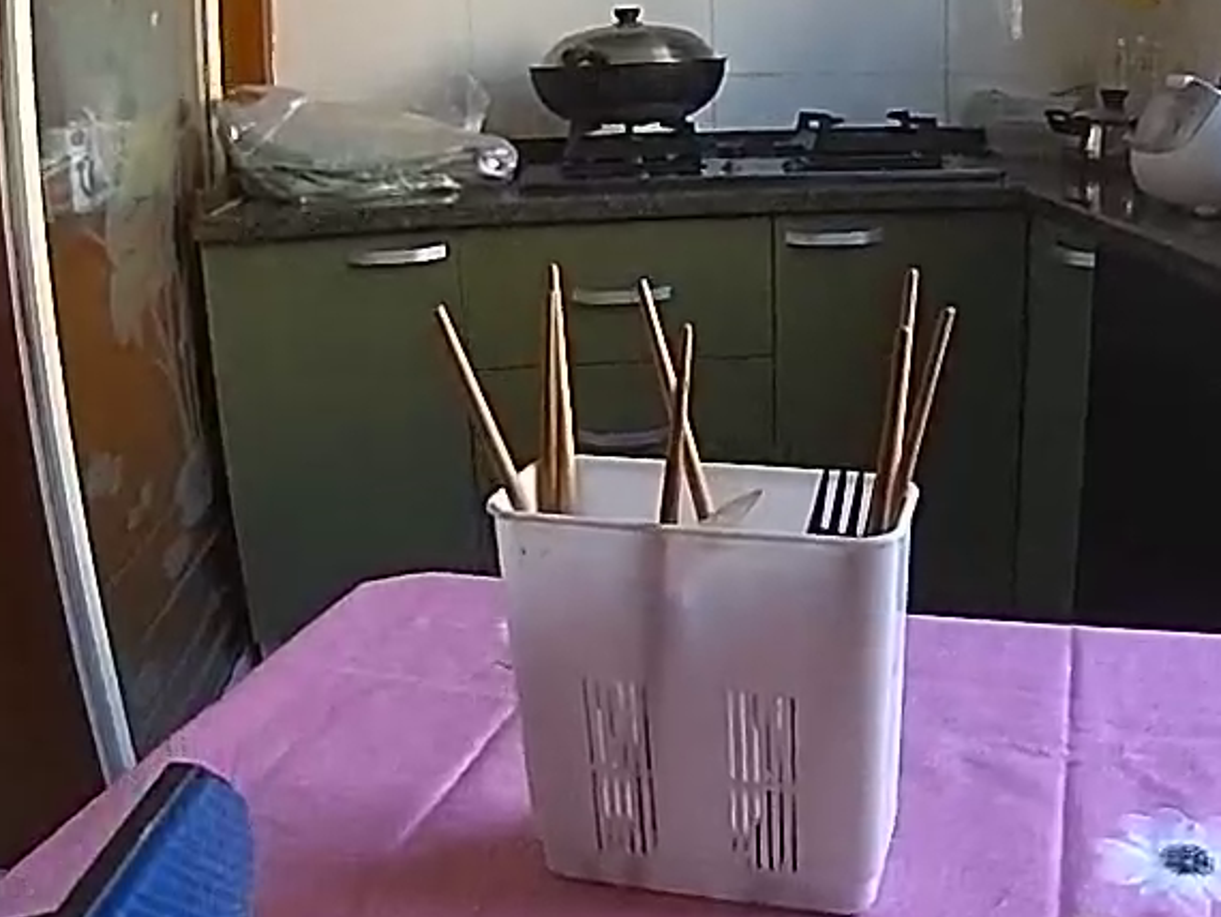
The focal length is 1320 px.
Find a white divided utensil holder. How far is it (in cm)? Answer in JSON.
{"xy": [703, 673], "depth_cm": 44.5}
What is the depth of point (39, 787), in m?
1.473
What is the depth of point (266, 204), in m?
1.924
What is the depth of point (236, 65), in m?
2.116
